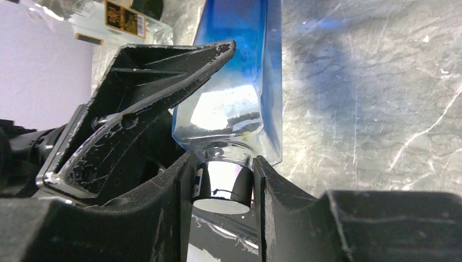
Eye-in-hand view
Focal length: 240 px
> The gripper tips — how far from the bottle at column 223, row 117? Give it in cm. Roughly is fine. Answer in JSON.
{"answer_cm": 3}
